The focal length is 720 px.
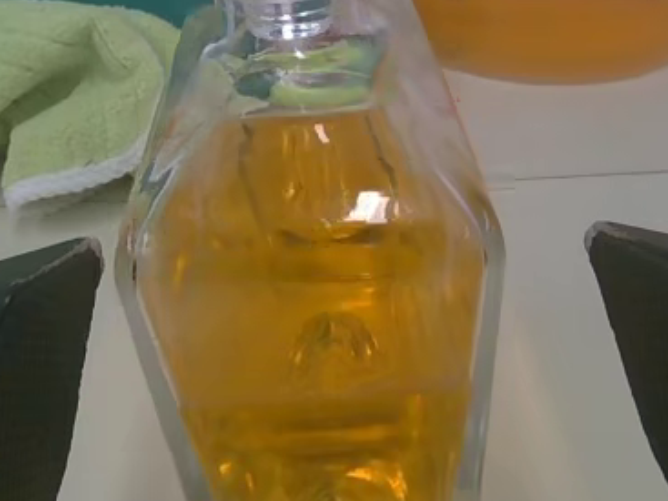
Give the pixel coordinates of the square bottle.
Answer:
(310, 279)

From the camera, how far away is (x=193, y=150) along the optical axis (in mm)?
96

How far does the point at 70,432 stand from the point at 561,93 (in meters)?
0.311

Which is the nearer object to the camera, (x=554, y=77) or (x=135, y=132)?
(x=135, y=132)

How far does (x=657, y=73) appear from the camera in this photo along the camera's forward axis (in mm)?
355

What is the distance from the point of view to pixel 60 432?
81 mm

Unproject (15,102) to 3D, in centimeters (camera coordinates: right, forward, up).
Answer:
(-13.3, 28.8, 6.1)

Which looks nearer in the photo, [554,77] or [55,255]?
[55,255]

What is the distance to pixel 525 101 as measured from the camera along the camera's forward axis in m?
0.344

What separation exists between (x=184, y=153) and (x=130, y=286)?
0.064 ft

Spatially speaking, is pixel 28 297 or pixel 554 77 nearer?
pixel 28 297

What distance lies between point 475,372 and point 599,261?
3.2 centimetres

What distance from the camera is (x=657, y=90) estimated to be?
342mm

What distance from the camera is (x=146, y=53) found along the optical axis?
282 millimetres

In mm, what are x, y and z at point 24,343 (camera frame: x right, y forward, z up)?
(-32, 72, -9)

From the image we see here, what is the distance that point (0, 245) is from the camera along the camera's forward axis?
0.274 meters

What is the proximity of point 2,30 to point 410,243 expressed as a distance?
0.803 ft

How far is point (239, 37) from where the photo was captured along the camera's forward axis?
10.4 cm
